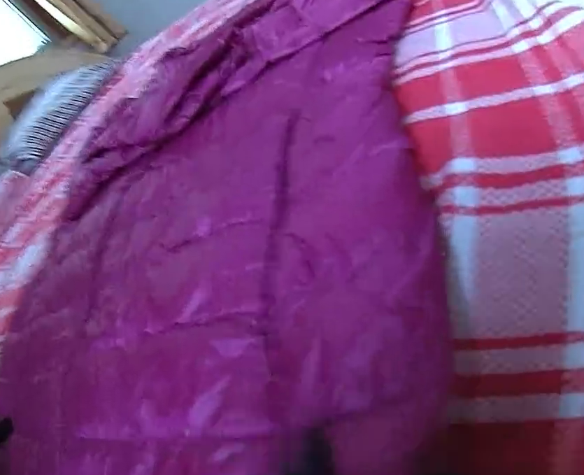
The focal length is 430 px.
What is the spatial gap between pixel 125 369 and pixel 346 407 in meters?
0.13

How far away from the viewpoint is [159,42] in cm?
136.1

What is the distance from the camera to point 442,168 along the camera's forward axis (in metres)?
0.17

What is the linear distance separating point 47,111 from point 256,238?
1490 mm

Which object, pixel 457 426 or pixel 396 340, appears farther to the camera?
pixel 396 340

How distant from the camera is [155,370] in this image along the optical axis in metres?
0.18

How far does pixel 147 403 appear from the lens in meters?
0.17

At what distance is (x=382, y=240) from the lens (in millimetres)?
154

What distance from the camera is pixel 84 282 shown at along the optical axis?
11.16 inches

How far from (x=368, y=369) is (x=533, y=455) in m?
0.06

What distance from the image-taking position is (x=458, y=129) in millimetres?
180

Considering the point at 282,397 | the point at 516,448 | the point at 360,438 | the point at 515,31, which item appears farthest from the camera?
the point at 515,31

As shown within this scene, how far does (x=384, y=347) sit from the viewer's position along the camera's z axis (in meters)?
0.12

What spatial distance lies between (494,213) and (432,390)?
7.0cm

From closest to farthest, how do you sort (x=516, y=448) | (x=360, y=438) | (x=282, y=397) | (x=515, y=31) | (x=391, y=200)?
1. (x=516, y=448)
2. (x=360, y=438)
3. (x=282, y=397)
4. (x=391, y=200)
5. (x=515, y=31)

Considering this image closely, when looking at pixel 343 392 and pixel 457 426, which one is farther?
pixel 343 392

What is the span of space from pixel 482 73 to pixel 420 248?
0.391ft

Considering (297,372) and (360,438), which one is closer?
(360,438)

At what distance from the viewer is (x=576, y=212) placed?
12.4 centimetres

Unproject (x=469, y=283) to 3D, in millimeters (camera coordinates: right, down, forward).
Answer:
(58, 14, 131)

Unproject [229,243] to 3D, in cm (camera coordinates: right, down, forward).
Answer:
(-3.0, 0.2, 20.4)

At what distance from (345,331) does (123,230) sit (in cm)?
20.8

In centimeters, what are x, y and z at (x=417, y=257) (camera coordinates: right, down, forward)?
(4.2, 0.6, 14.1)
